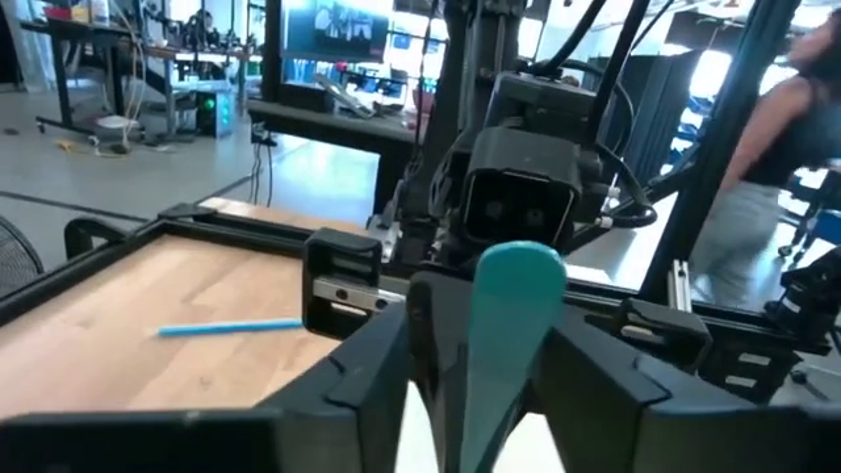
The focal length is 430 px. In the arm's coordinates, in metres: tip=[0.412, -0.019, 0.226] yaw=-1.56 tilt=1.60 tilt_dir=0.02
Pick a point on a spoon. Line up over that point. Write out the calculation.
Spoon: at (517, 284)
Going straight down, the gripper lands: below the picture
Gap right in the picture ≈ 0.006 m
Gap up in the picture ≈ -0.019 m, after correcting for the viewing angle (in raw pixels, the point is above the landing spot)
Picture right, in the arm's axes = (cos(yaw), sin(yaw)) = (cos(-1.56), sin(-1.56)) = (0.011, -1.000)
Picture up, in the arm's axes = (-sin(yaw), cos(yaw)) = (1.000, 0.011)
Move = gap right * picture right + gap up * picture up = 0.006 * (0.011, -1.000) + (-0.019) * (1.000, 0.011) = (-0.019, -0.006) m
Target = tip + move = (0.412, -0.019) + (-0.019, -0.006) = (0.393, -0.025) m
Distance to move = sqrt((-0.019)^2 + (-0.006)^2) = 0.01992 m
Lined up before moving (within 0.02 m)? 0.01992 < 0.02, so yes
